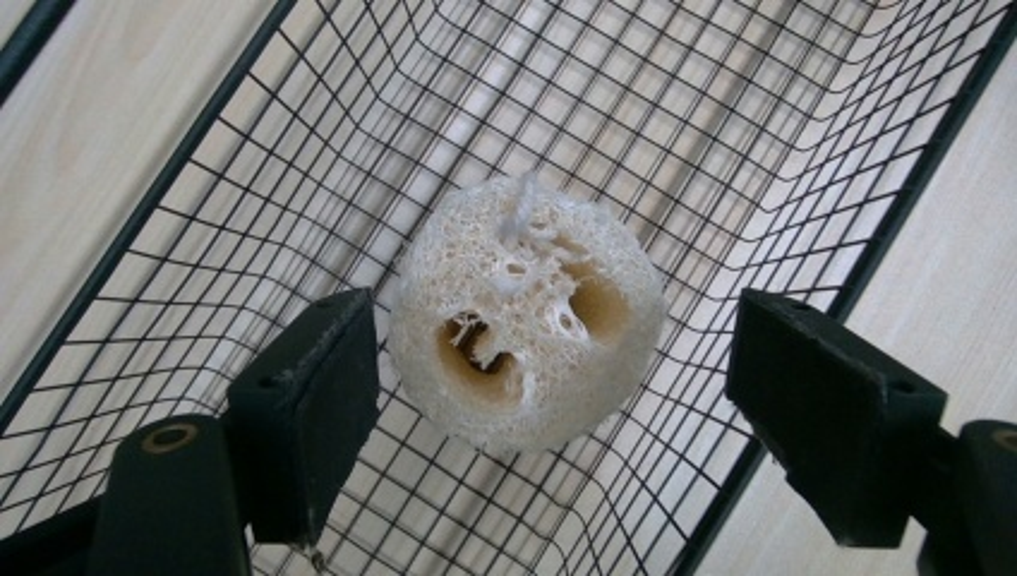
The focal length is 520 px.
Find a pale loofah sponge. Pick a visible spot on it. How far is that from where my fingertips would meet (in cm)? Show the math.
Where the fingertips would meet: pixel (553, 322), depth ≈ 11.4 cm
Pale loofah sponge: pixel (528, 315), depth ≈ 11.2 cm
Ahead = object depth - fingertip depth = 11.2 - 11.4 = -0.2 cm
Right of the fingertips ≈ -0.5 cm
Down from the fingertips ≈ -0.2 cm
Straight-line distance = √(ahead² + right² + down²) = √((-0.2)² + (-0.5)² + (-0.2)²) = 0.6 cm
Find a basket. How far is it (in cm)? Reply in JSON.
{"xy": [749, 121], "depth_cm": 19.4}
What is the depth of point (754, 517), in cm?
18.9
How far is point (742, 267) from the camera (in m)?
0.192
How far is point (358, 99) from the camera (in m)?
0.197
